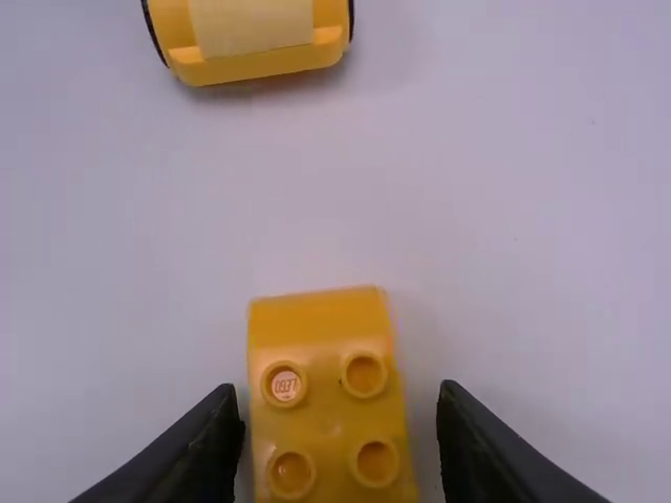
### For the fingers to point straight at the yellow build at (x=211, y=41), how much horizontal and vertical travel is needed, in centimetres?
left: 3.5 and up: 7.7

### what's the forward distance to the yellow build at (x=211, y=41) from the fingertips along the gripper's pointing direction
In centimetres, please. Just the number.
5.6

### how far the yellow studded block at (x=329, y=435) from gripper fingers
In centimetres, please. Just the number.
1.7

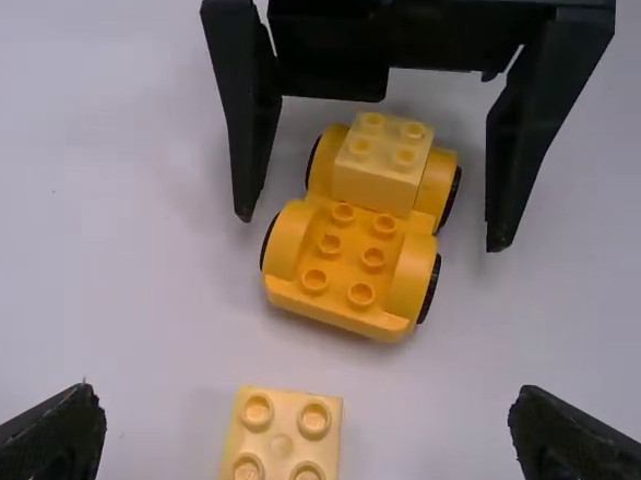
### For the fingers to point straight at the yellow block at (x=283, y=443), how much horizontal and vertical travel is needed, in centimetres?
left: 0.5 and down: 2.5

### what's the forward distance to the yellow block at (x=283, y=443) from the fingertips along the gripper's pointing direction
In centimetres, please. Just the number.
1.2

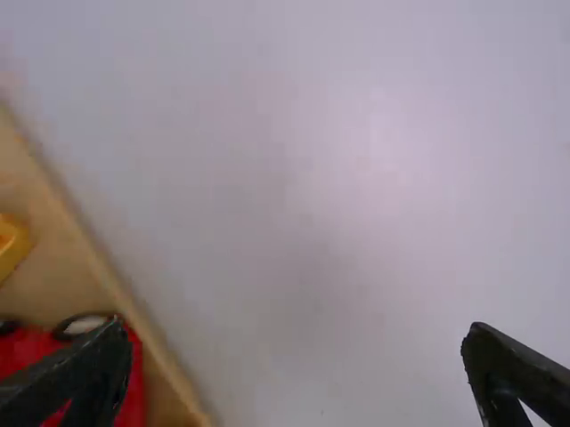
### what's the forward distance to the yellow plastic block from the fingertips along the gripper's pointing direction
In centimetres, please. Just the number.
6.9

